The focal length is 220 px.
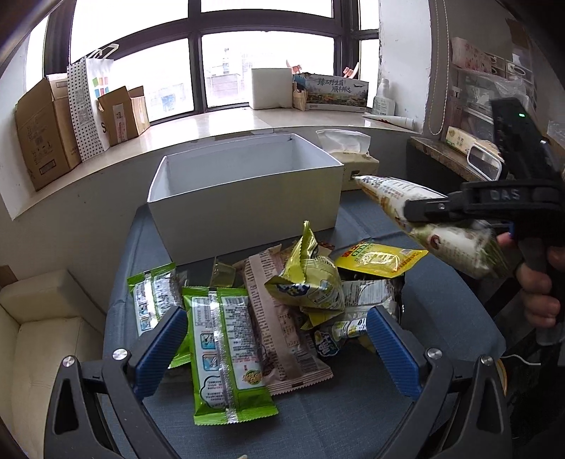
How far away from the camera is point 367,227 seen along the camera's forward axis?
1.259 feet

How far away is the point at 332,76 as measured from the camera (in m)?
0.642

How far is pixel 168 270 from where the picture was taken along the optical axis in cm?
27.5

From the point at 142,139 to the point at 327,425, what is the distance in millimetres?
815

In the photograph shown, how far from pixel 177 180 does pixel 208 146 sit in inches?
3.91

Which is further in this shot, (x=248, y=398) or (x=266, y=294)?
(x=266, y=294)

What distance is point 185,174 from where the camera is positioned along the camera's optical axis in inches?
16.51

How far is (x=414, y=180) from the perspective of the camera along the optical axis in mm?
708

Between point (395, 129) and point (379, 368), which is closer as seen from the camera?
point (379, 368)

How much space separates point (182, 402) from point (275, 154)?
1.590 feet

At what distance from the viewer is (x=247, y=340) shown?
206mm

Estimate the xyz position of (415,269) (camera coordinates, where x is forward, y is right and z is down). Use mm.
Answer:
(305, 224, 41)

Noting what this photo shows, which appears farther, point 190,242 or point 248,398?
point 190,242

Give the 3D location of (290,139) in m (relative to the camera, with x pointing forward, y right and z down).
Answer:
(0.452, 0.025, -0.239)

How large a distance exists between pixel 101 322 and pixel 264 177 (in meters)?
0.878

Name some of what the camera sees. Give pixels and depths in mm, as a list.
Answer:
- long brown packet (278,318): 219 mm
- blue-clothed table (335,416): 165 mm
- open white box (247,211): 302 mm
- green packet (226,352): 188 mm
- flat yellow pouch (380,260): 251 mm
- puffy yellow-green bag (307,285): 183 mm

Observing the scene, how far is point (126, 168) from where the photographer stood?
1.317 ft

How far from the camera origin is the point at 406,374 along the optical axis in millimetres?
64
